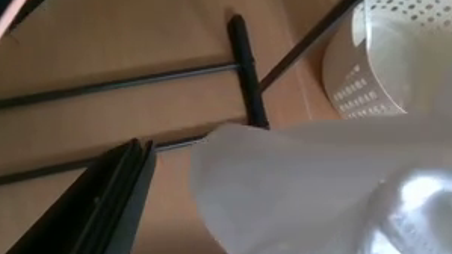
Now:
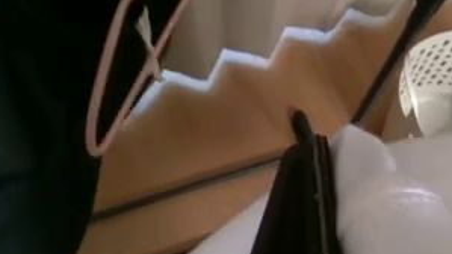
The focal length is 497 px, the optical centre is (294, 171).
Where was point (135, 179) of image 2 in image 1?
[36, 67]
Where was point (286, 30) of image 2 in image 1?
out of view
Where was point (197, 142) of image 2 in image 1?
[115, 34]
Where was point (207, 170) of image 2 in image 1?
[125, 68]
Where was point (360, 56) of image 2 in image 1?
out of view
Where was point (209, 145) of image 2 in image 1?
[129, 40]
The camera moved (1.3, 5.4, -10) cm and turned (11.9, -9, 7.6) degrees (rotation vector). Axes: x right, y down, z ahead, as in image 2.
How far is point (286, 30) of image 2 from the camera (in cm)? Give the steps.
Same point in image 1: out of view, so can't triangulate
Estimated depth ~ 142.6 cm
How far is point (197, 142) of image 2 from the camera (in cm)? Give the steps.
Same point in image 1: (115, 34)
Lens distortion: small
Corrected for the turn = (115, 34) rotated by (-11.9, 9, -7.6) degrees = (194, 162)
Parallax in y = 162 - 142 = 20 px
Pixels from centre = 162 - 171 = -9 px
Depth = (focal length * move down - pixels from centre * move ahead) / parallax = (497 * 5.4 - (-9) * (-10)) / 20 = (2683.8 - 90) / 20 = 2593.8 / 20 = 129.7 cm
